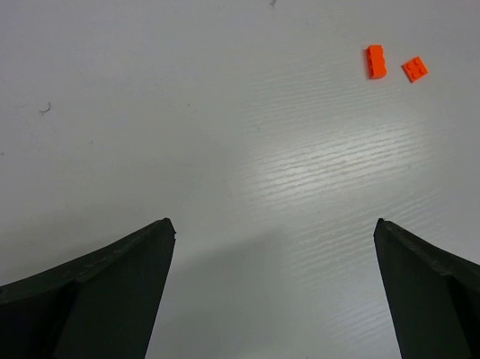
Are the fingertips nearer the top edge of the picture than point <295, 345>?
Yes.

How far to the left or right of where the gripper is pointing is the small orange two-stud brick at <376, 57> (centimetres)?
Right: 7.4 cm.

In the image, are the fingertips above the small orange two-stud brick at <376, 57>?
No.

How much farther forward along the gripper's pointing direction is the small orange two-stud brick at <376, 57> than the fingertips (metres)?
0.163 m.

